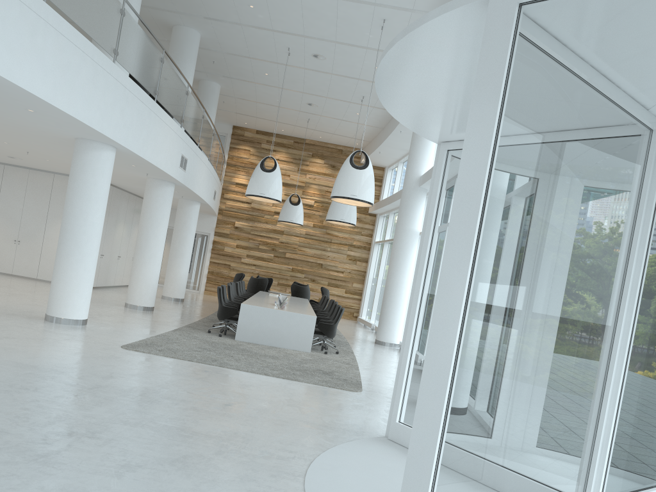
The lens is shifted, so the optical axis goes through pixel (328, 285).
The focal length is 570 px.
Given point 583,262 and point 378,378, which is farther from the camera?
point 378,378

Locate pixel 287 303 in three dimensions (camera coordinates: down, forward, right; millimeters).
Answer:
(442, 13489, -966)

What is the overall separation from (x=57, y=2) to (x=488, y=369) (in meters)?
7.17

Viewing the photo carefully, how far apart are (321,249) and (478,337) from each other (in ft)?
64.7

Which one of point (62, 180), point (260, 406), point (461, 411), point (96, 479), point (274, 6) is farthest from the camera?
point (62, 180)

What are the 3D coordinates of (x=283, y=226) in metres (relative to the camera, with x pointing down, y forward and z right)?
(-2.31, 22.31, -1.75)

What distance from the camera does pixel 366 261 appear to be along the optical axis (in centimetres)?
2245

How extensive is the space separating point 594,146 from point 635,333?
835mm

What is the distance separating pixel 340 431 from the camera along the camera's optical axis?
5893mm

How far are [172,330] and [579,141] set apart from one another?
9385 millimetres

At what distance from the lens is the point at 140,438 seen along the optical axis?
4615 millimetres

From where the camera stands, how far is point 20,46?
647 centimetres

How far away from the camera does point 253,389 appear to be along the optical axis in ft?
23.3

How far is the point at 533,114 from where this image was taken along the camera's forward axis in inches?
106

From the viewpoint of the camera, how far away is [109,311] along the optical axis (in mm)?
12235

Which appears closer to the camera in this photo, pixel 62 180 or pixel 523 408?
pixel 523 408

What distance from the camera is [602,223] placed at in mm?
2472

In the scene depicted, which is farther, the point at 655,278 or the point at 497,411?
the point at 497,411

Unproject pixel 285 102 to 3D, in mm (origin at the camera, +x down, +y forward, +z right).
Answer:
(-5754, 17909, -1343)

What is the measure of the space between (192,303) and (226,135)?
26.7 feet

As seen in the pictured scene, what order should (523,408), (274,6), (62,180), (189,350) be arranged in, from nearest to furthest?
(523,408) → (189,350) → (274,6) → (62,180)

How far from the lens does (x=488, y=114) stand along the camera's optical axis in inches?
112

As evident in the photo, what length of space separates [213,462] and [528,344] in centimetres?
274
